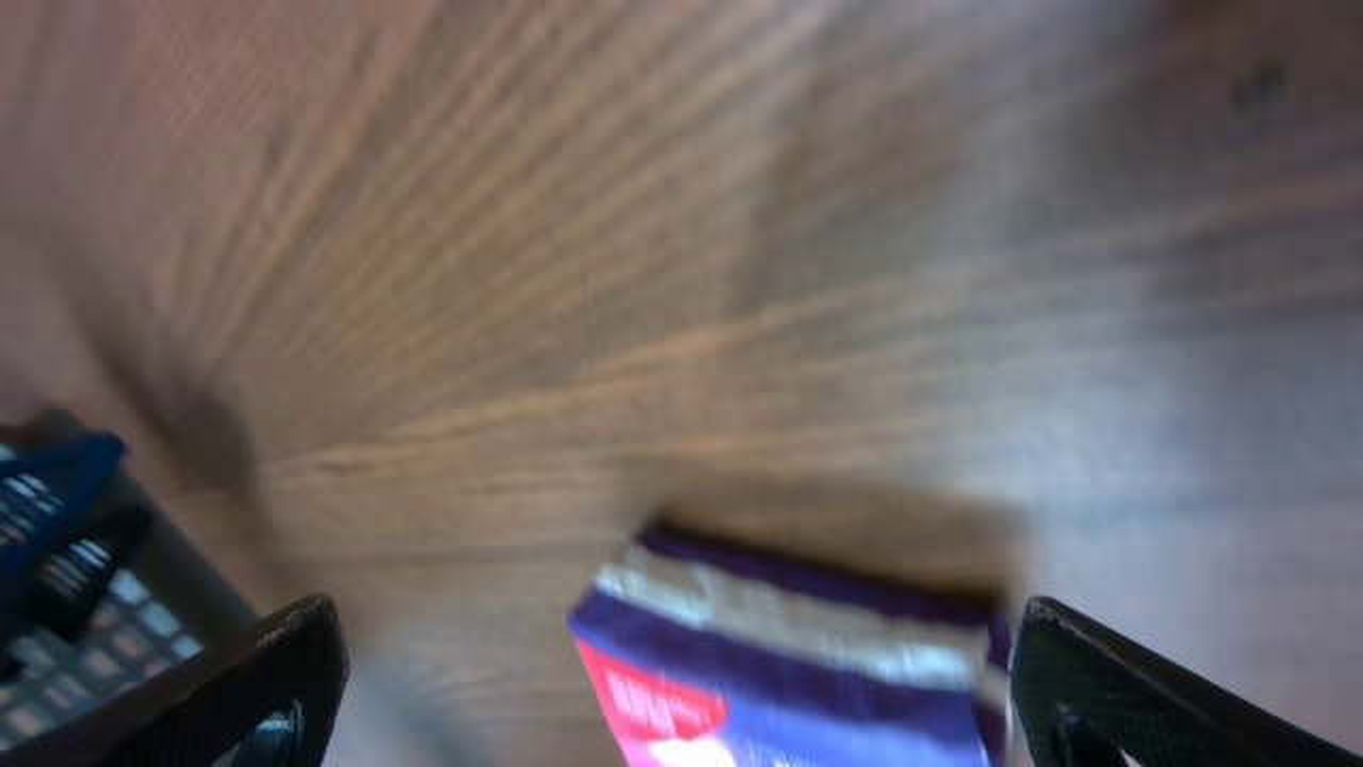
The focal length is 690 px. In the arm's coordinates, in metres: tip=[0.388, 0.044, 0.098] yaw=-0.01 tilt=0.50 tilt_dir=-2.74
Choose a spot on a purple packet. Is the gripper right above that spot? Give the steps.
Purple packet: pixel (774, 661)
Spot straight below the gripper: (867, 302)
Gap right in the picture: about -0.001 m
Gap up in the picture: about -0.100 m
Picture right, in the arm's axes = (cos(yaw), sin(yaw)) = (cos(-0.01), sin(-0.01)) = (1.000, -0.010)
Picture up, in the arm's axes = (-sin(yaw), cos(yaw)) = (0.010, 1.000)
Move = gap right * picture right + gap up * picture up = -0.001 * (1.000, -0.010) + (-0.100) * (0.010, 1.000) = (-0.002, -0.100) m
Goal = tip + move = (0.388, 0.044) + (-0.002, -0.100) = (0.386, -0.056) m
Length of the move = sqrt((-0.002)^2 + (-0.100)^2) = 0.100 m
Lined up (within 0.02 m)? 0.100 >= 0.02, so no
